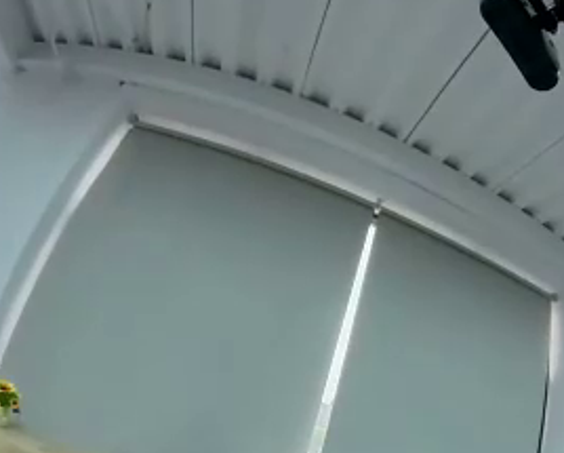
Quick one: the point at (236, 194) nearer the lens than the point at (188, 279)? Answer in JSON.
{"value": false}
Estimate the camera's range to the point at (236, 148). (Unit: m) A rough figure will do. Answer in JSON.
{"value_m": 2.2}
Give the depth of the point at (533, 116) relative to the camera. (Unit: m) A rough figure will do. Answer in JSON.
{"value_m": 1.5}
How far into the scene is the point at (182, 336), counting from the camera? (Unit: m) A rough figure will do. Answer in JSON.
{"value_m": 1.6}
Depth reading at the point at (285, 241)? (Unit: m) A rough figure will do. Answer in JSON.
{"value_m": 1.9}
